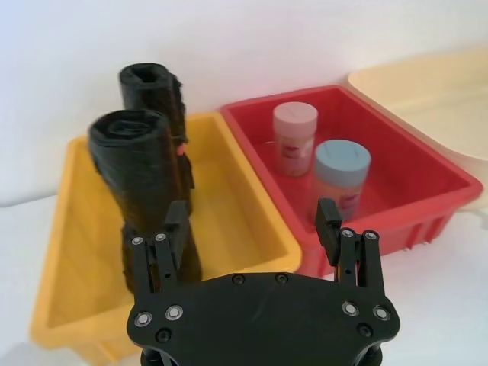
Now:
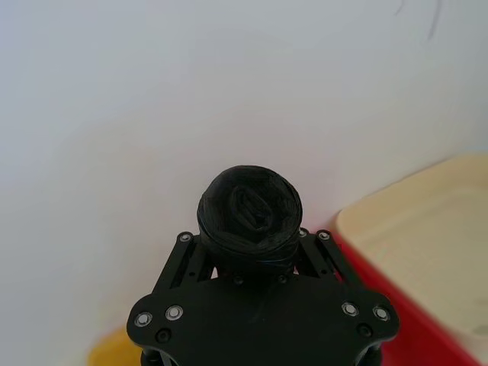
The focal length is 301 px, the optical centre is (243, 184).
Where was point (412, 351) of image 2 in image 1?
[402, 185]
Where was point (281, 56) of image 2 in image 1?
out of view
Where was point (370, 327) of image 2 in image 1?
on the gripper
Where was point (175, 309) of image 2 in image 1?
on the gripper
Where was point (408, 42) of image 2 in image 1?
out of view
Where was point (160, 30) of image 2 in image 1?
out of view
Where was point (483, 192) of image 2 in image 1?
out of view
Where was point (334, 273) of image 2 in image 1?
on the gripper
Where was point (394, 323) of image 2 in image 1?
on the gripper
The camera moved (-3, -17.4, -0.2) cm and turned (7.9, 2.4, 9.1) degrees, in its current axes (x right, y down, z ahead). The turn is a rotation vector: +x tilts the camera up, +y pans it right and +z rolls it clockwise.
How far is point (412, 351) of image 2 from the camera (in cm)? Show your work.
Match in image 1: (402, 185)
Lens distortion: small
Corrected for the turn = (402, 185) rotated by (-7.9, -2.4, -9.1) degrees = (388, 202)
Parallax in y = 202 - 351 = -149 px
Pixels from centre = 202 - 184 = 18 px
Depth = (focal length × move down - pixels from centre × move ahead) / parallax = (301 × (-17.4) - 18 × (-0.2)) / (-149) = (-5237.4 - (-3.6)) / (-149) = -5233.8 / (-149) = 35.1 cm
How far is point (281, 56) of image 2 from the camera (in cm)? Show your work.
Match in image 1: out of view, so can't triangulate
Depth by eye ≈ 31.3 cm
